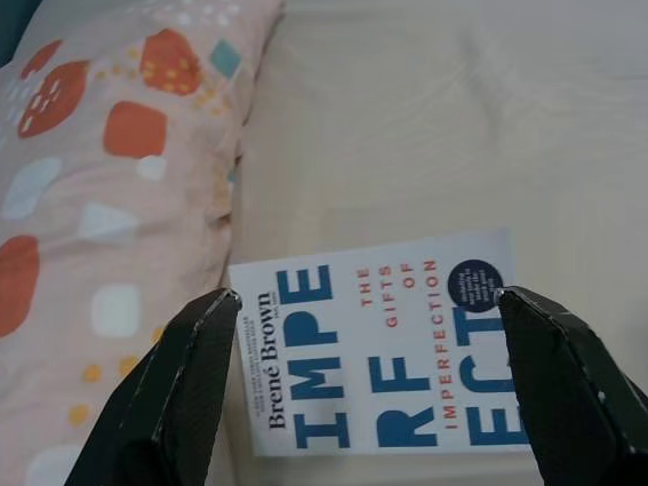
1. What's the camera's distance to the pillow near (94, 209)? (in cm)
35.4 centimeters.
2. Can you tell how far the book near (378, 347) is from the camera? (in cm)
32.3 centimeters.
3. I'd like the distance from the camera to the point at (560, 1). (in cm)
48.9 centimeters.
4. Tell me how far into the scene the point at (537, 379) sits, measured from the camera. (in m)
0.089 meters.
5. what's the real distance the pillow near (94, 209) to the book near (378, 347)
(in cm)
23.5 centimeters.
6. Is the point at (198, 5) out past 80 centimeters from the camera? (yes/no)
No.
